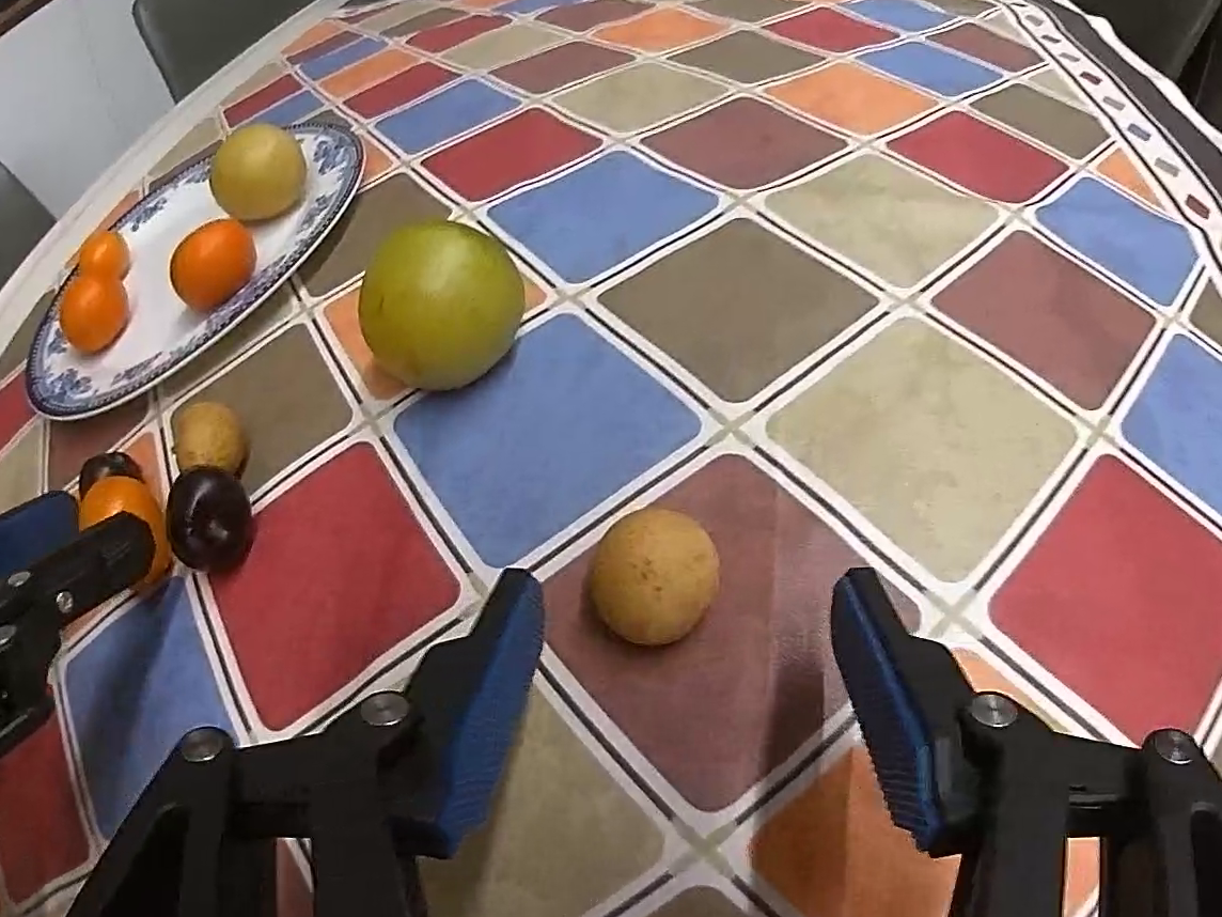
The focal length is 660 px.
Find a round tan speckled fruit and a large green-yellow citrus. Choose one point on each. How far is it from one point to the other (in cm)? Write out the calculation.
Round tan speckled fruit: pixel (654, 576), depth ≈ 12.8 cm
Large green-yellow citrus: pixel (440, 304), depth ≈ 16.2 cm
Difference across the image ≈ 8.3 cm
Depth difference = 16.2 − 12.8 = 3.4 cm
Straight-line distance = √(difference across the image² + depth difference²) = √(8.3² + 3.4²) = 9.0 cm
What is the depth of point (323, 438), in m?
0.183
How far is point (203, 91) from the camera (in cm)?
47.5
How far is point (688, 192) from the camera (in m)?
0.247
